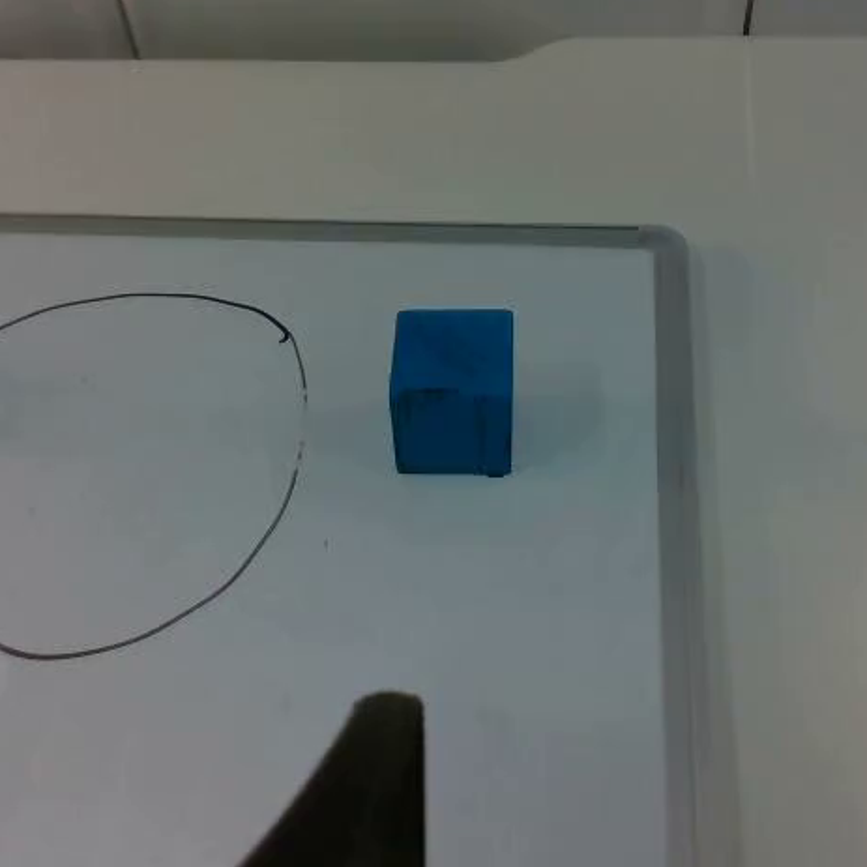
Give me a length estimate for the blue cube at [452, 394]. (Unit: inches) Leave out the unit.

2.7

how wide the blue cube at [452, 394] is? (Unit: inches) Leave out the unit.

1.9

